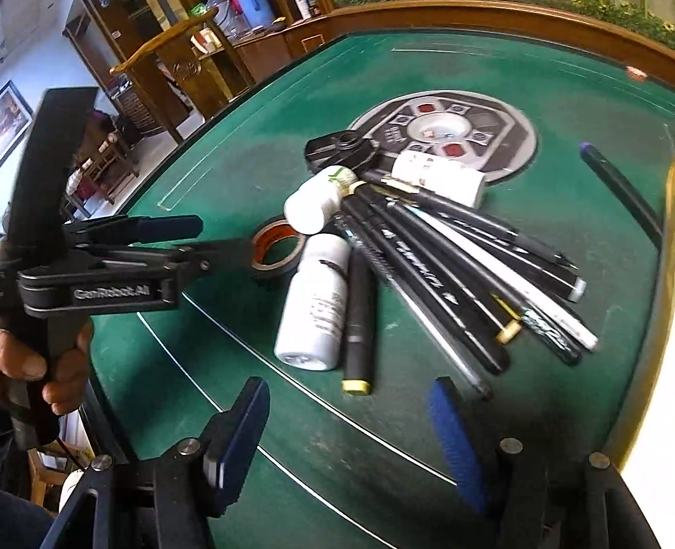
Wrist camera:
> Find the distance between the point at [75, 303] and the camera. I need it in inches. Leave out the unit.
4.0
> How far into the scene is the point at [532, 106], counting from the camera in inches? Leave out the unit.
10.8
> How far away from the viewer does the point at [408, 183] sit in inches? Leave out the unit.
8.3
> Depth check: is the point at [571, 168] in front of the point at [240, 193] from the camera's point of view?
yes
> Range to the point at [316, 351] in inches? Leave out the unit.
6.3
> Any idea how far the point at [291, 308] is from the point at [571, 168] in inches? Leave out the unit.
10.1
